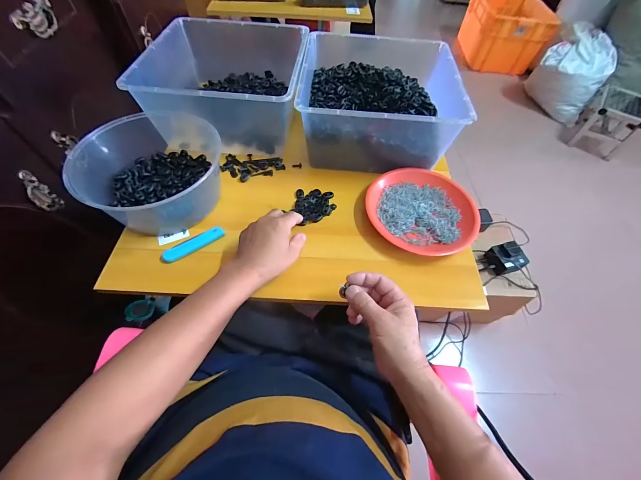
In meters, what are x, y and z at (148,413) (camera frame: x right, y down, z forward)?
(-0.167, 0.169, 0.277)

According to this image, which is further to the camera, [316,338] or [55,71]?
[55,71]

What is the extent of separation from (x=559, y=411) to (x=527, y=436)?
117mm

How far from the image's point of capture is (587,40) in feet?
4.879

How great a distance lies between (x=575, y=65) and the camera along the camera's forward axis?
1391mm

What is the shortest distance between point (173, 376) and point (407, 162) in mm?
487

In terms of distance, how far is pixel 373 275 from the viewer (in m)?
0.371

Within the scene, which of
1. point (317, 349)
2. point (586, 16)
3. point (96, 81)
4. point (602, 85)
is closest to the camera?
point (317, 349)

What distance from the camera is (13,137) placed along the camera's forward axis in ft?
1.449

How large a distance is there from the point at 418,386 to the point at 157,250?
1.405ft

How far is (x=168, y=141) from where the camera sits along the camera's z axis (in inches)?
23.13

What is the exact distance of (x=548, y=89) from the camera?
1.506 metres

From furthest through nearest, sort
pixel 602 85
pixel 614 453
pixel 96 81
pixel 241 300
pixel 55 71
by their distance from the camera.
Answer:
pixel 602 85 > pixel 614 453 > pixel 96 81 > pixel 55 71 > pixel 241 300

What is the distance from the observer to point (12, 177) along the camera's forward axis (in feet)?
1.456

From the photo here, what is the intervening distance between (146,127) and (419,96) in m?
0.549

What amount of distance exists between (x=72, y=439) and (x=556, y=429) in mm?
1106

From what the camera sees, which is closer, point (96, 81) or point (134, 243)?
point (134, 243)

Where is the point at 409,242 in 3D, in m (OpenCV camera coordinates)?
(0.151, 0.004, 0.486)

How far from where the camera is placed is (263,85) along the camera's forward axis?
68.3 centimetres

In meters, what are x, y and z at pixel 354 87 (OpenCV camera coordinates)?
(0.074, -0.336, 0.626)

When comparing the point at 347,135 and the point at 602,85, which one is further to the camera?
the point at 602,85

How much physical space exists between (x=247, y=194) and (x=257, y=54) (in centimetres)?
44.6

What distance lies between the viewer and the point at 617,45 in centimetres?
141.4
